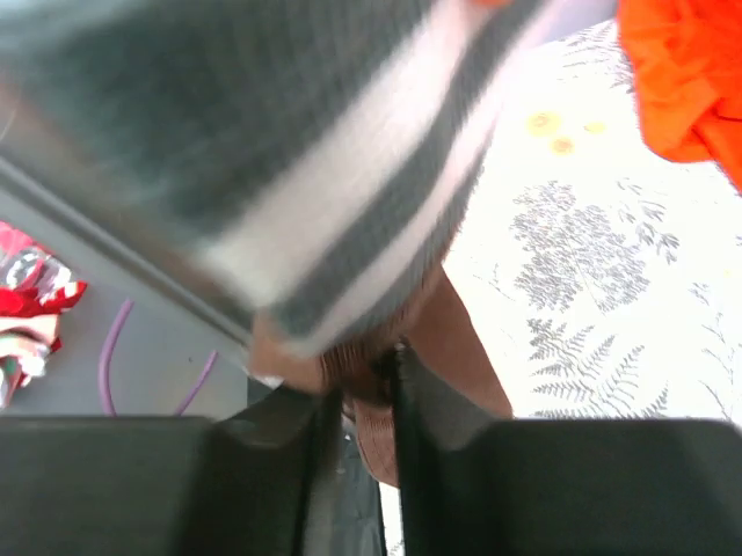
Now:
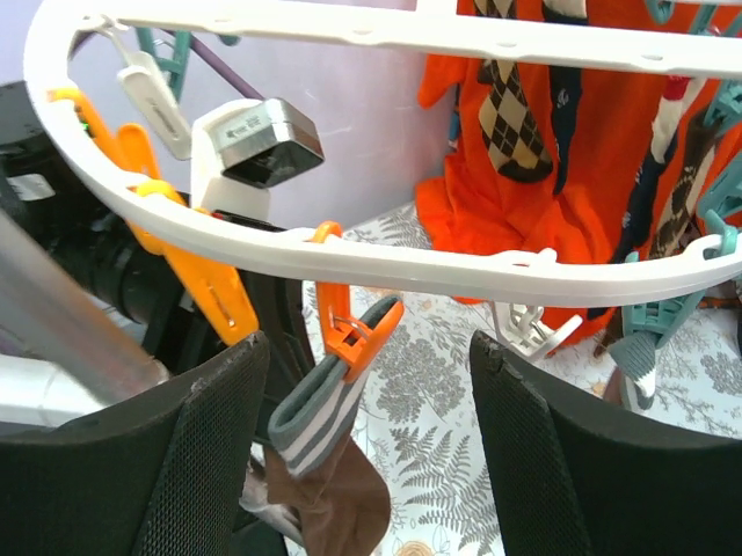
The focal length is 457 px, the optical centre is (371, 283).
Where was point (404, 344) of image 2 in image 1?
[565, 210]
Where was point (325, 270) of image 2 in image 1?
moved
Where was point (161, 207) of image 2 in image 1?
moved
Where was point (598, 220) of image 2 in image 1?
out of view
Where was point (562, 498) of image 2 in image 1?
on the gripper
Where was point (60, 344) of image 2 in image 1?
moved
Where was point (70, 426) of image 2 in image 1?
on the gripper
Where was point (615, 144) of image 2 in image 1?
out of view
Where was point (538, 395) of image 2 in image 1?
on the gripper
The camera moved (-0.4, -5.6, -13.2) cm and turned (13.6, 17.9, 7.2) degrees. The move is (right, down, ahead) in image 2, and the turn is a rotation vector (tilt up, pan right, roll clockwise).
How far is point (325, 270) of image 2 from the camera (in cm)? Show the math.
Same point in image 1: it moved, so can't triangulate
Depth by eye ≈ 12.9 cm
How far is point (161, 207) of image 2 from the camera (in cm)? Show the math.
Same point in image 1: it moved, so can't triangulate
Depth by eye ≈ 13.8 cm
